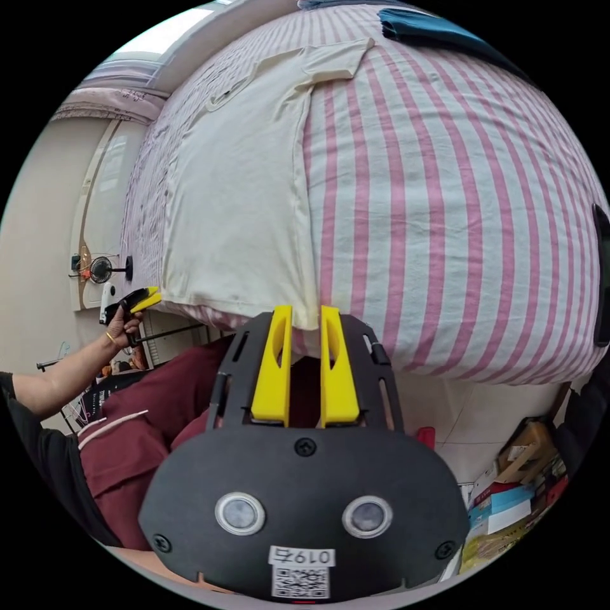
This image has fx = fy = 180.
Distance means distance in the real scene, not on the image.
What is the distance between the spot at (463, 269) and the spot at (195, 250), measured point to point?
About 0.448 m, straight-line.
distance from camera to the spot at (256, 286)?
Roughly 0.240 m from the viewpoint.
Q: distance between the spot at (256, 286) and the spot at (420, 192)?
Roughly 0.228 m in a straight line.
